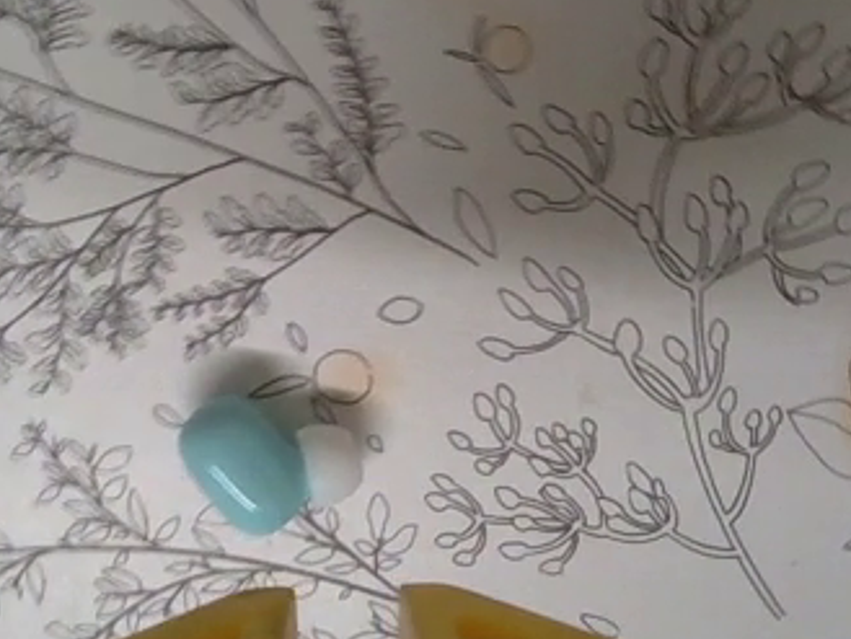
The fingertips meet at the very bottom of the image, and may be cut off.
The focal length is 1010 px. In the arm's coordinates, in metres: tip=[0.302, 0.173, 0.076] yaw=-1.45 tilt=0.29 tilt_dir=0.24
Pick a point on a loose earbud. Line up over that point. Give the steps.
Loose earbud: pixel (247, 464)
Spot straight below the gripper: (356, 415)
Error right in the image ≈ -0.016 m
Error up in the image ≈ -0.004 m
Image right, in the arm's axes = (cos(yaw), sin(yaw)) = (cos(-1.45), sin(-1.45)) = (0.121, -0.993)
Image up, in the arm's axes = (-sin(yaw), cos(yaw)) = (0.993, 0.121)
Move = error right × image right + error up × image up = -0.016 × (0.121, -0.993) + (-0.004) × (0.993, 0.121) = (-0.006, 0.015) m
New position = tip + move = (0.302, 0.173) + (-0.006, 0.015) = (0.296, 0.188) m
Distance to move = √((-0.006)² + 0.015²) = 0.016 m
Lined up before moving (within 0.02 m)? 0.016 < 0.02, so yes
